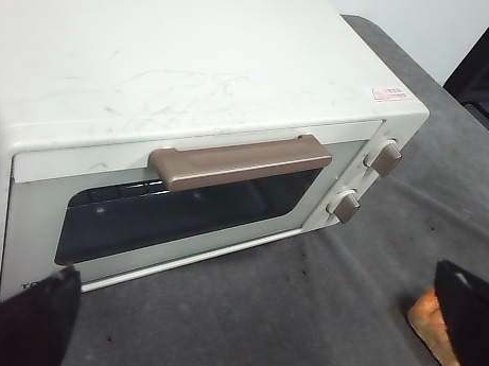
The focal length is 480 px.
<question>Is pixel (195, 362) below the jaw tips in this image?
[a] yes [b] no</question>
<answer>[a] yes</answer>
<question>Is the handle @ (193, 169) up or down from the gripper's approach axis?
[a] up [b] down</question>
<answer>[b] down</answer>
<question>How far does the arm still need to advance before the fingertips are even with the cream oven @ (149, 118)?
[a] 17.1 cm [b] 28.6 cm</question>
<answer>[a] 17.1 cm</answer>
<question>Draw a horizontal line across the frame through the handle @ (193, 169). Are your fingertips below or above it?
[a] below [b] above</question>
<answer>[a] below</answer>
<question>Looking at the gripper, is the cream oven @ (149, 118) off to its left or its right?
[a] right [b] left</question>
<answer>[b] left</answer>
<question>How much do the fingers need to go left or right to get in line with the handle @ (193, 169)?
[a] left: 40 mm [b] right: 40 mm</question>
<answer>[a] left: 40 mm</answer>
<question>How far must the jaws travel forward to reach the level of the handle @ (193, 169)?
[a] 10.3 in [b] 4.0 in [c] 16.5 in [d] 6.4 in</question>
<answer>[d] 6.4 in</answer>
